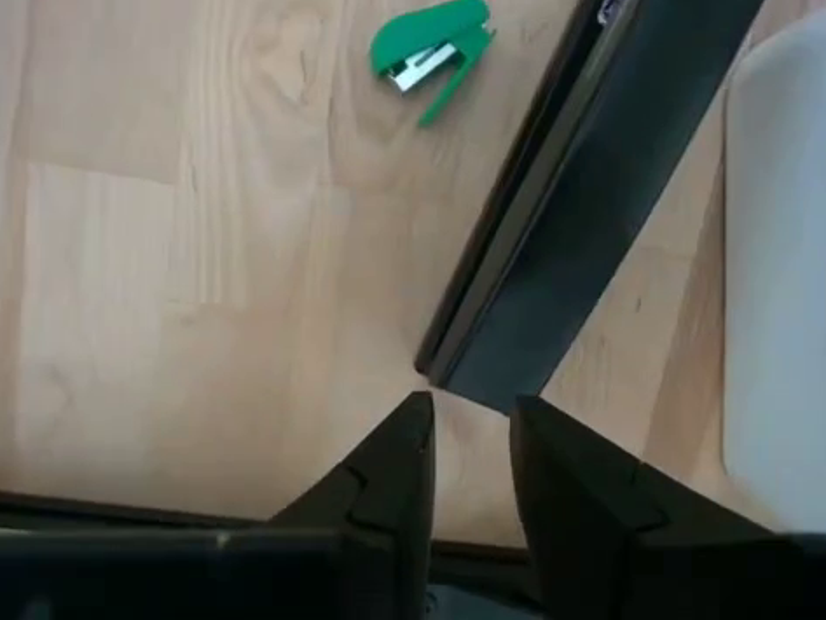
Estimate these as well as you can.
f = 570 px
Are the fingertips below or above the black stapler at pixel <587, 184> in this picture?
below

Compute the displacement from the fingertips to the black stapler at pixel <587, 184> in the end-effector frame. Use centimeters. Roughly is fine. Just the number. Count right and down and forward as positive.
(+3, -4, +6)

